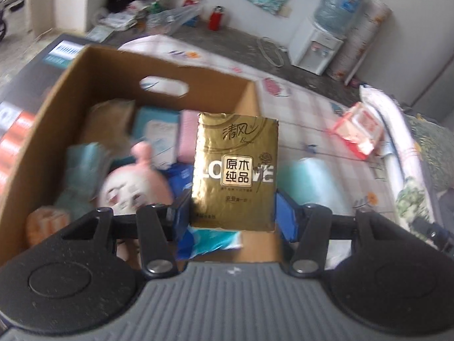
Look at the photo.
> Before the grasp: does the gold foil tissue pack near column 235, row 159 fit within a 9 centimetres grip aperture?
Yes.
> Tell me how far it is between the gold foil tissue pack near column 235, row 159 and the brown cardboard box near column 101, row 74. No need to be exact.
34 centimetres.
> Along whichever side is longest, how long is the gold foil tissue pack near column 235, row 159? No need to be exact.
6 centimetres.
